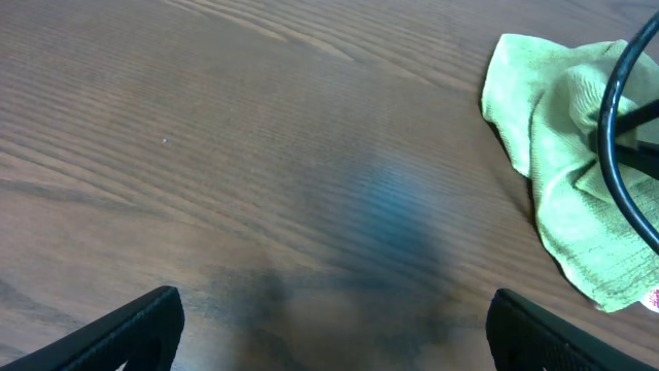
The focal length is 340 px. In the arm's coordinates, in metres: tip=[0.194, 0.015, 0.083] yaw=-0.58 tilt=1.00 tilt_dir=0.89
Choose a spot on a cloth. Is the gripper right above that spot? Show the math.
Cloth: at (587, 236)
Where the gripper would land: (300, 341)
Gap right in the picture ≈ 0.194 m
Gap up in the picture ≈ 0.070 m
Picture right, in the arm's axes = (cos(yaw), sin(yaw)) = (cos(-0.58), sin(-0.58)) = (0.836, -0.548)
Picture up, in the arm's axes = (-sin(yaw), cos(yaw)) = (0.548, 0.836)
Move = gap right × picture right + gap up × picture up = 0.194 × (0.836, -0.548) + 0.070 × (0.548, 0.836) = (0.201, -0.048) m
Goal = tip + move = (0.194, 0.015) + (0.201, -0.048) = (0.395, -0.033) m
Distance to move = √(0.201² + (-0.048)²) = 0.207 m
Lined up (within 0.02 m)? 0.207 ≥ 0.02, so no
